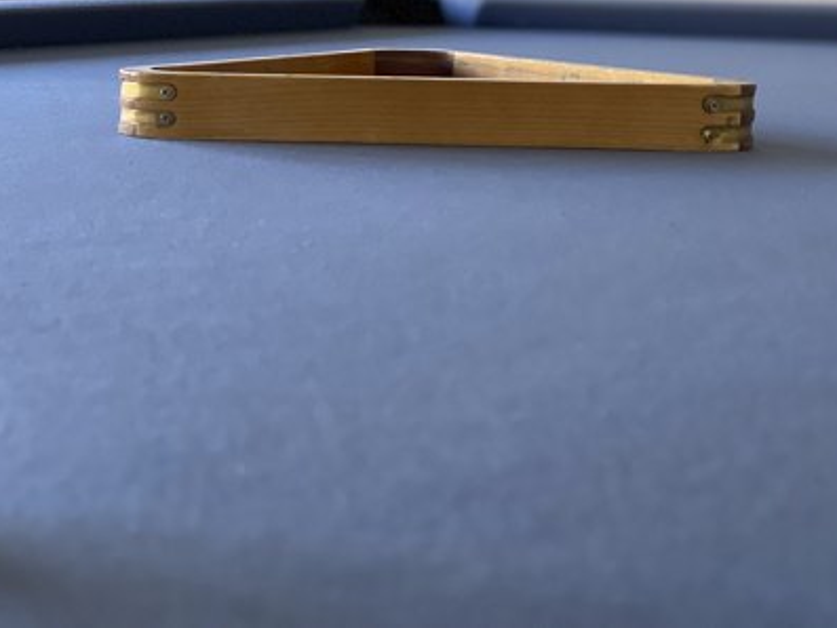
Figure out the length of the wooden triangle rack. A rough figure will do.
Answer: 0.3 m.
